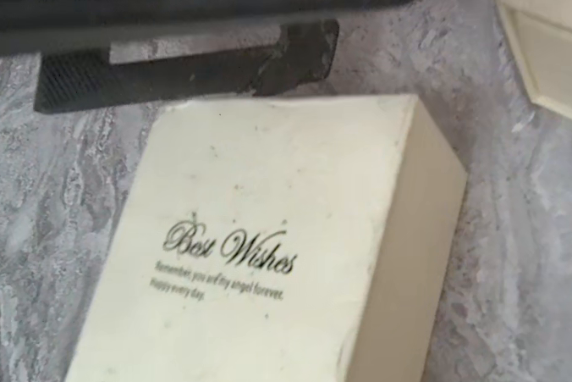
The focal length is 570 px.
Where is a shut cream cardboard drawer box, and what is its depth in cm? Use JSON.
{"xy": [264, 315], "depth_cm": 11.9}
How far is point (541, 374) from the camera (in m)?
0.122
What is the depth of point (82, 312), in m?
0.201
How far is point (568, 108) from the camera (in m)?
0.131
